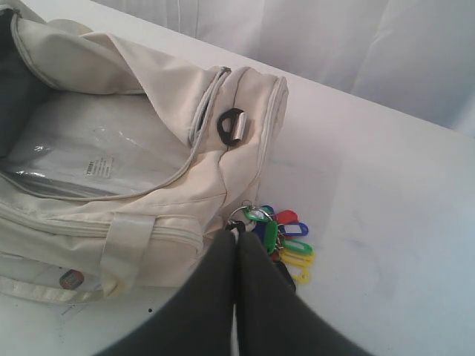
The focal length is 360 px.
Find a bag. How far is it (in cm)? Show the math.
Position in the image: (134, 147)
Edge pixels: (73, 303), (145, 47)
Apparent size = √((145 − 73)² + (303 − 47)²) = 266 px
Actual size ≈ 33.7 cm
Depth = focal length × actual size ÷ apparent size = 360 × 33.7 ÷ 266 = 45.6 cm
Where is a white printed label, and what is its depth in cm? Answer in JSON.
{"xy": [99, 167], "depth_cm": 46.8}
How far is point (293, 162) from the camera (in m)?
0.629
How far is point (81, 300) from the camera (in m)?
0.441
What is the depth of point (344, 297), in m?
0.489
